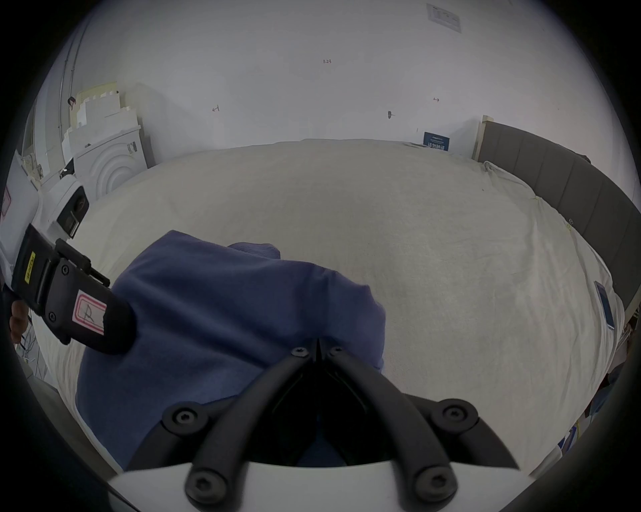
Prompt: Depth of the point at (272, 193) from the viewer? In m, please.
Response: 0.309 m

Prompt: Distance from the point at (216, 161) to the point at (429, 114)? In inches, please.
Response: 43.6 in

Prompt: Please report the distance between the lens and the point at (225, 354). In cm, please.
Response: 10.6 cm

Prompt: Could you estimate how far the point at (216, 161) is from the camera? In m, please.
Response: 0.573 m

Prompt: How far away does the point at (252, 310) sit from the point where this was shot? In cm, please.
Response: 11.8 cm

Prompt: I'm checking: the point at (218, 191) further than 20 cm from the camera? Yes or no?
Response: yes

